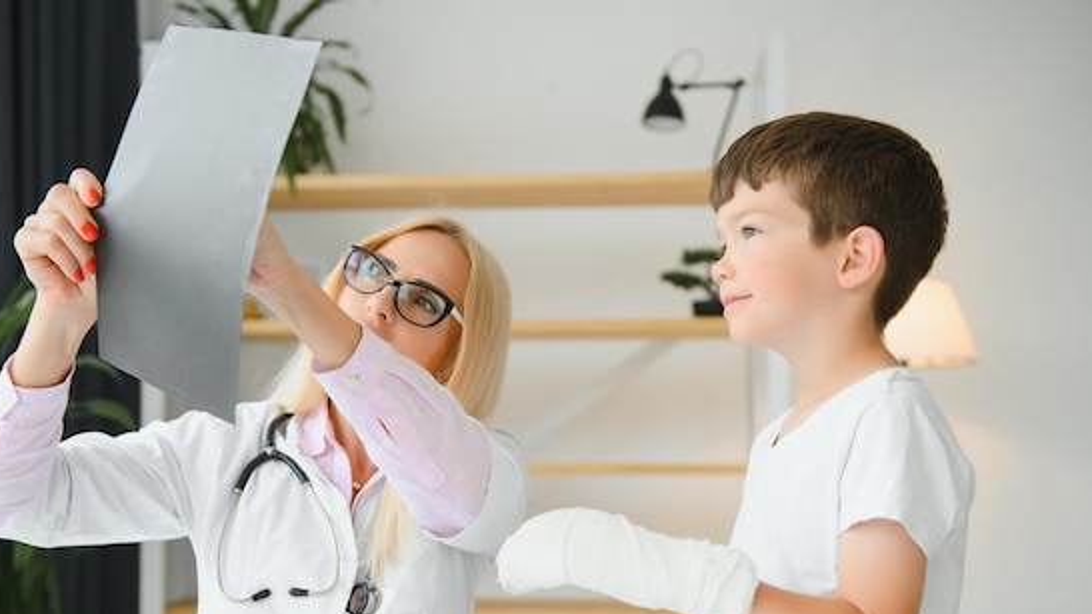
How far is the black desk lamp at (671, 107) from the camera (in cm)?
339.5
